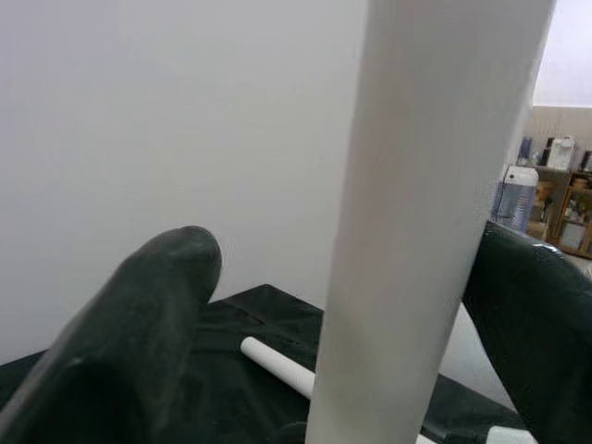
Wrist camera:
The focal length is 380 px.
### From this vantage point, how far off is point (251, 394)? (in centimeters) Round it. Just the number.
42

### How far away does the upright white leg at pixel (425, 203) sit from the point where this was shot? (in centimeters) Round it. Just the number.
7

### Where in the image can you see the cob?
Not in frame

